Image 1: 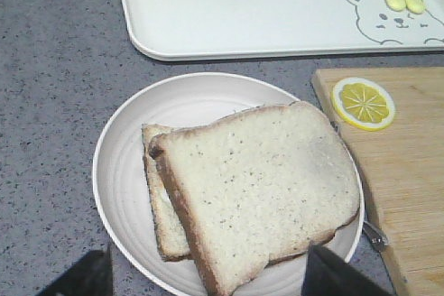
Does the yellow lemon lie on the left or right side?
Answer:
right
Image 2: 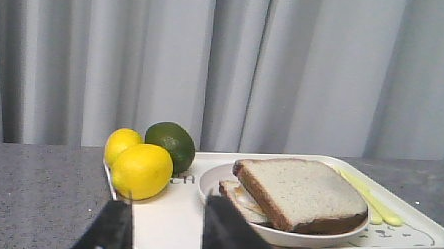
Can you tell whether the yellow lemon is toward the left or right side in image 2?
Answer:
left
